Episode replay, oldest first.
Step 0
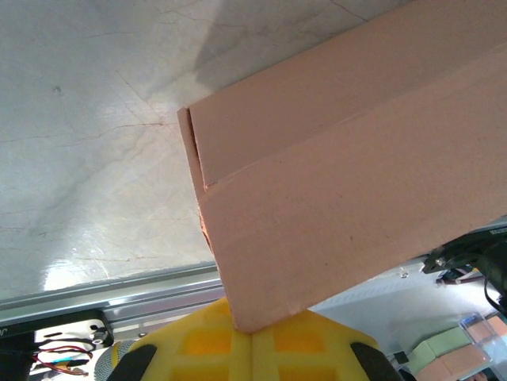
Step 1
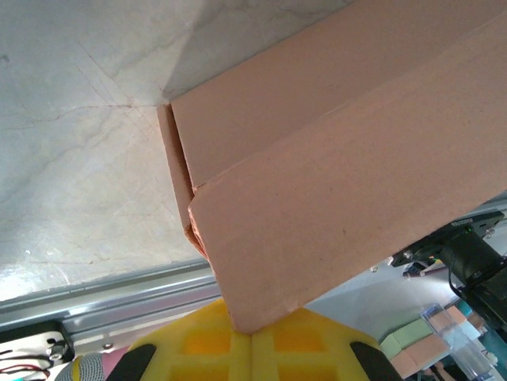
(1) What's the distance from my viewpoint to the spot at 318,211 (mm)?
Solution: 87 mm
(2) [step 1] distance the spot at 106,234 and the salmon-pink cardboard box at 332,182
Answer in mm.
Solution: 184 mm
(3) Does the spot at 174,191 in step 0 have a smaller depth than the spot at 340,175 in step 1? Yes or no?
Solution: no
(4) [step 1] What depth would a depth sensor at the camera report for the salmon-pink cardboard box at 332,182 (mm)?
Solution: 91 mm
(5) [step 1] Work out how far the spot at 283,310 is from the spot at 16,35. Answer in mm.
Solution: 150 mm
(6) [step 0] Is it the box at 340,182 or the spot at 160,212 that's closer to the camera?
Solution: the box at 340,182
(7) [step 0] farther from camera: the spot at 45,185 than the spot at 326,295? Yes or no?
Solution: yes
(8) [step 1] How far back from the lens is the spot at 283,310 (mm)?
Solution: 74 mm
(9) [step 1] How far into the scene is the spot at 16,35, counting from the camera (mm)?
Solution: 129 mm
